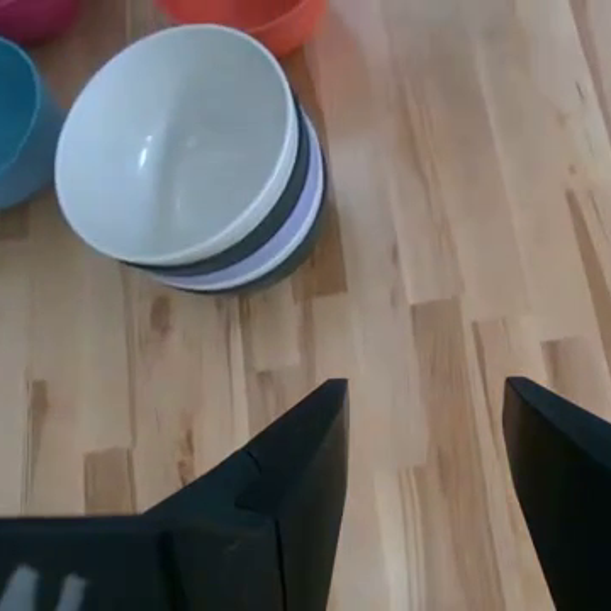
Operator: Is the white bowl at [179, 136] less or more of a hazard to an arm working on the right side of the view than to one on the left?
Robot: less
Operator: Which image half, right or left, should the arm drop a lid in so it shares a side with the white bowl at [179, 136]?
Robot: left
